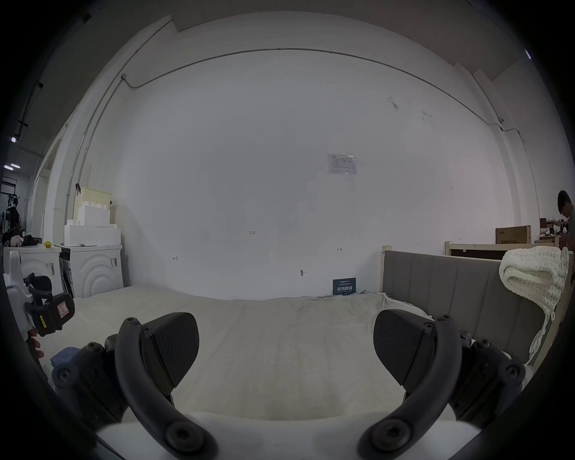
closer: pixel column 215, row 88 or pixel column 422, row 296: pixel column 422, row 296
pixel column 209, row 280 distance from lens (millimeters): 1139
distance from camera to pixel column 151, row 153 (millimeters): 1186
